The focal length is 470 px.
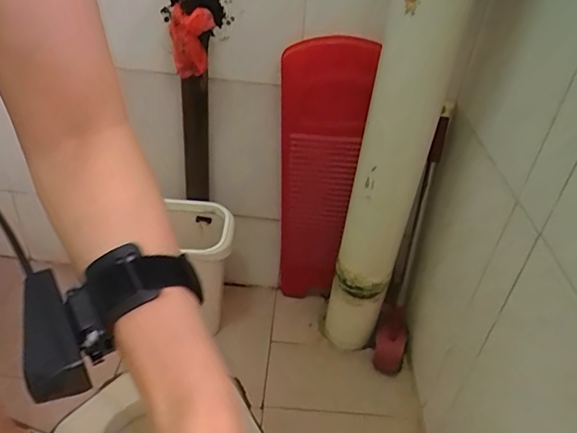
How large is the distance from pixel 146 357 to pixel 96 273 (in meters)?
0.059

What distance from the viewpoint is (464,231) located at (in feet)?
2.639

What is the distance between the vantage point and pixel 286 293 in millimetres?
1136

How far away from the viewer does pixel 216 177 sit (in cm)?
94.6

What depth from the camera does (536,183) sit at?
781 millimetres

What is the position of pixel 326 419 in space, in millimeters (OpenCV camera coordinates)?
(75, 400, 922)

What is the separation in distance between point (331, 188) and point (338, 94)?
0.194 m

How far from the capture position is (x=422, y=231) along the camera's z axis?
97.6 centimetres

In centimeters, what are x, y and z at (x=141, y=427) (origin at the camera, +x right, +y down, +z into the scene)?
(-27.6, 39.8, 88.2)

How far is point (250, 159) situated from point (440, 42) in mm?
401

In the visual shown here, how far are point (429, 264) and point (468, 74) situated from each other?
368mm

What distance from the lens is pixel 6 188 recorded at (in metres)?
1.005

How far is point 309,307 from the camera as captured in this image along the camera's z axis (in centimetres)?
110.1

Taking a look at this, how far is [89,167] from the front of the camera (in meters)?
0.282

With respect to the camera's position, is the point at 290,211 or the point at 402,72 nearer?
the point at 402,72

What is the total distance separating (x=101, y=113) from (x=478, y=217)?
2.058 ft

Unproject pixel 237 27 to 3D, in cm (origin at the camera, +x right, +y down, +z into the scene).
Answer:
(-8.8, -32.4, 80.4)

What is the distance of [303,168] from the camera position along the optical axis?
908 millimetres

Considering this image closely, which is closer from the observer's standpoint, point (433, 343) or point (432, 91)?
point (432, 91)

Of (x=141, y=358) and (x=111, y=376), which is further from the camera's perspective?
(x=111, y=376)

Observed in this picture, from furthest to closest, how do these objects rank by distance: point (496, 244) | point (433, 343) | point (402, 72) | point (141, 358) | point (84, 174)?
point (433, 343) > point (402, 72) > point (496, 244) > point (84, 174) > point (141, 358)

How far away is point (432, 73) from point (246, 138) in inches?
14.13

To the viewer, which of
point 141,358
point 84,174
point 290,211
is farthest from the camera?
point 290,211
